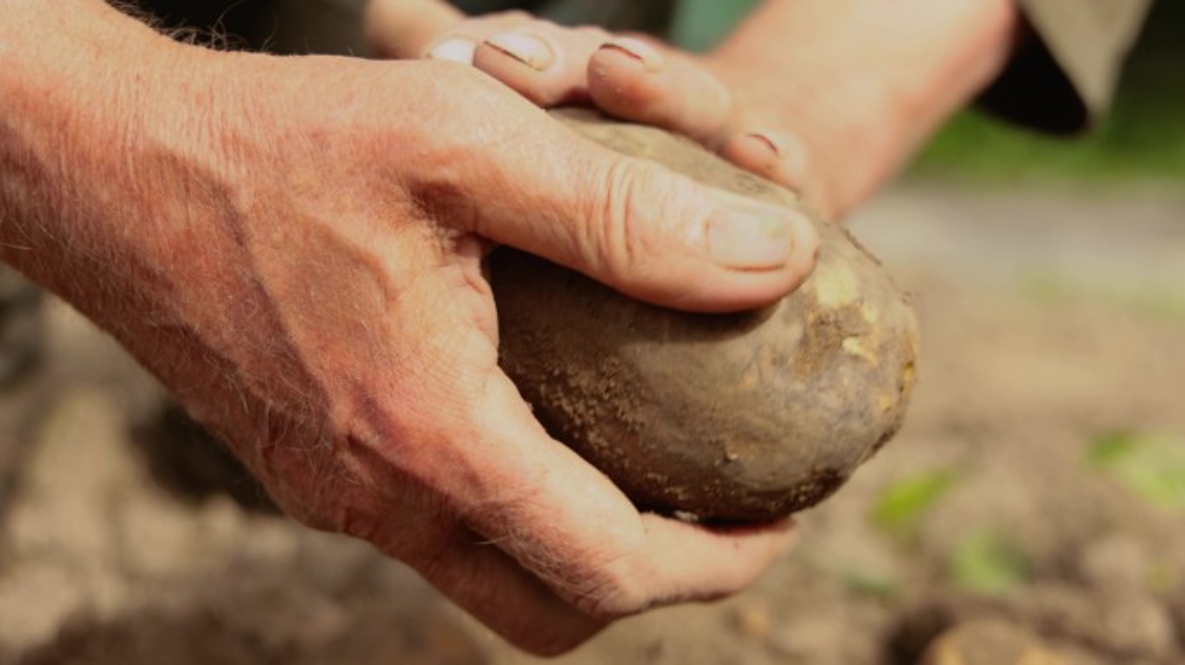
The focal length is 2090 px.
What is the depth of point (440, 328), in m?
0.402
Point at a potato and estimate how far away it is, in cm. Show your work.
Location: (712, 368)
Edges: (501, 319), (903, 413)
Size in pixels = sqrt((903 - 501)^2 + (413 - 319)^2) = 413 px
Real size ≈ 8.3 cm
Depth = focal length * real size / size in pixels = 2090 * 8.3 / 413 = 42.0 cm
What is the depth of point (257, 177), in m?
0.398
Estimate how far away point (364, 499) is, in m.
0.425
